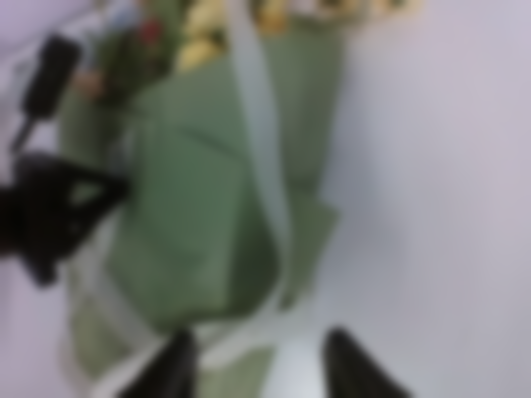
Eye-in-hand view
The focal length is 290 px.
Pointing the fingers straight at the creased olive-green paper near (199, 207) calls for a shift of 0.039 m left and 0.005 m up.
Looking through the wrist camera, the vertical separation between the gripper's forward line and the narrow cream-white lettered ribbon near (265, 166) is 0.028 m up.
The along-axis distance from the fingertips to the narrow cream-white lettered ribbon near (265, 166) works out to 0.105 m.
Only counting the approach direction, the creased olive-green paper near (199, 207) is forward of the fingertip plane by 0.094 m.
